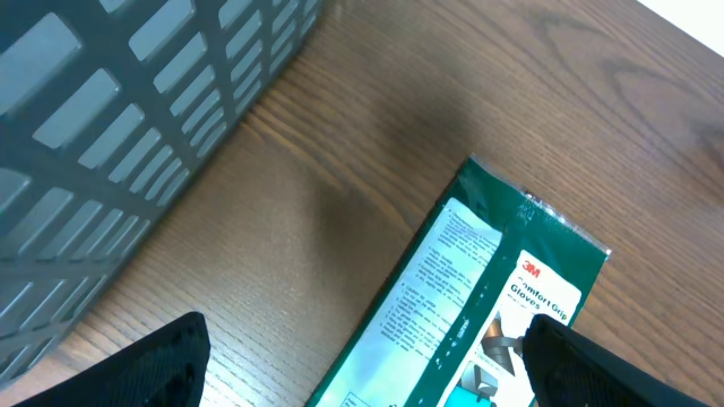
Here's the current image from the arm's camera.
> Camera-to-surface at (596, 239) range (cm)? Leave out the unit.
31.3
> depth from camera for the surface at (553, 205)
Report lengths in cm. Leave out the unit.
31.3
> I want to know how far the surface at (444, 236) is from the camera. Report lengths in cm. Leave out the unit.
27.9
> How far off is the surface at (19, 232) from whoever took this picture (cm)? Leave out the unit.
11.2
> Between the surface at (19, 232) and the surface at (639, 312), how far is it (cm)? Leave out the unit.
39.7
